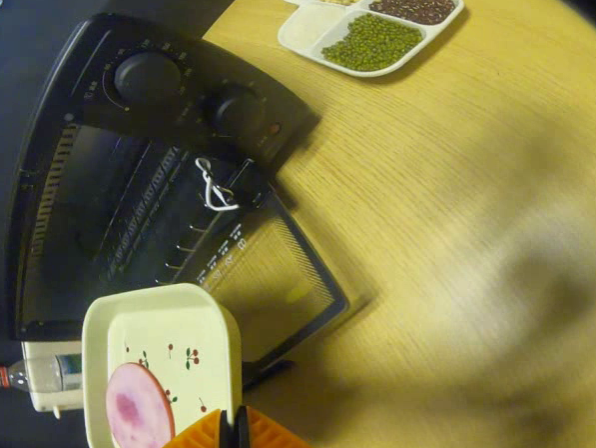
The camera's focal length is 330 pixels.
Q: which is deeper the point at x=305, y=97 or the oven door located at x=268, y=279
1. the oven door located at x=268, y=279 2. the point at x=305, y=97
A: 2
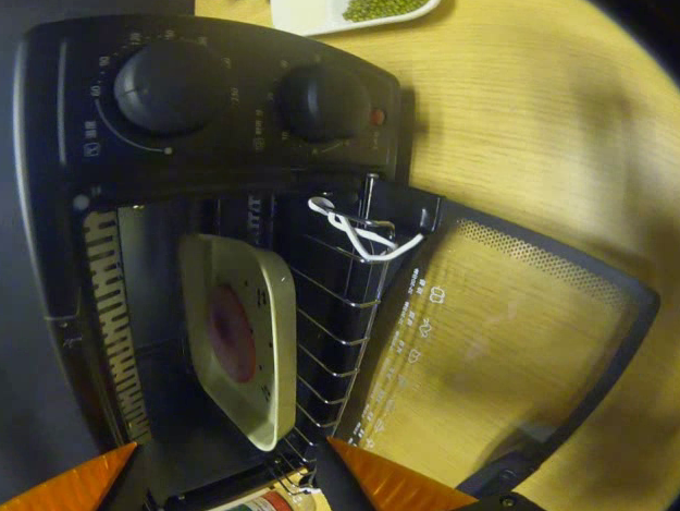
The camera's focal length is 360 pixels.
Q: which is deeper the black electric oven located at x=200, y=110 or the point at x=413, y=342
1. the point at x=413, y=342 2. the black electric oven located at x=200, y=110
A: 1
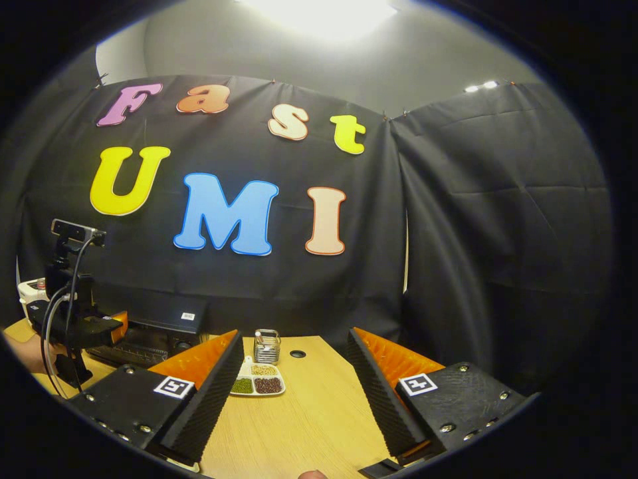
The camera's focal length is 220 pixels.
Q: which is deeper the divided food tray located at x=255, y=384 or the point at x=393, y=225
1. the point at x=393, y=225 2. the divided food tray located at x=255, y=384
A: 1
